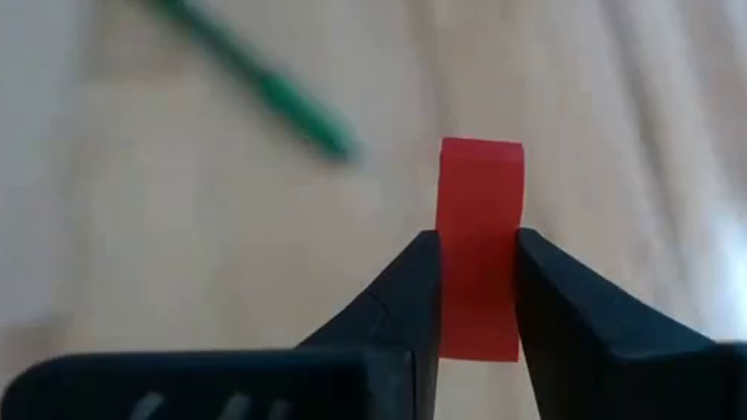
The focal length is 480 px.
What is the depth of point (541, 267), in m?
0.084
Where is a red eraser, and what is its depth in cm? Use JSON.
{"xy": [482, 249], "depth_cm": 10.0}
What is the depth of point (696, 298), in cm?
20.8
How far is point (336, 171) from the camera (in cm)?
16.7
